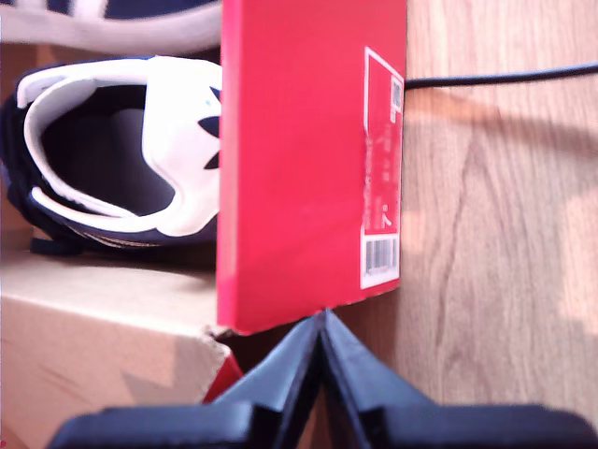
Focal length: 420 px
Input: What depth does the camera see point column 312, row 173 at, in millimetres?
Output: about 124 mm
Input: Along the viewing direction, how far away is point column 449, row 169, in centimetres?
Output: about 18.4 cm
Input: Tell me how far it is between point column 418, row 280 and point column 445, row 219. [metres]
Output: about 0.030 m
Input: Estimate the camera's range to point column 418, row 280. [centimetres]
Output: about 19.1 cm
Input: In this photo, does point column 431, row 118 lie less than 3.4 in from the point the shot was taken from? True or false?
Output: false
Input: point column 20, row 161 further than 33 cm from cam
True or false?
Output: false
